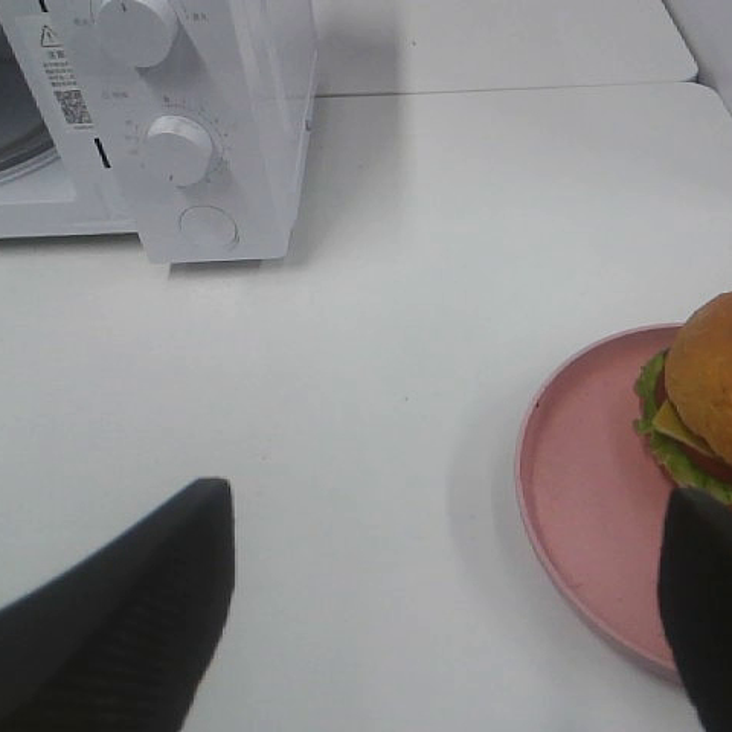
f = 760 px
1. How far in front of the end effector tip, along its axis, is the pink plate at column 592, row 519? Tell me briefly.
0.230 metres along the approach axis.
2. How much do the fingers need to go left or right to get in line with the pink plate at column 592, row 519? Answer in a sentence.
It's 0.075 metres right.
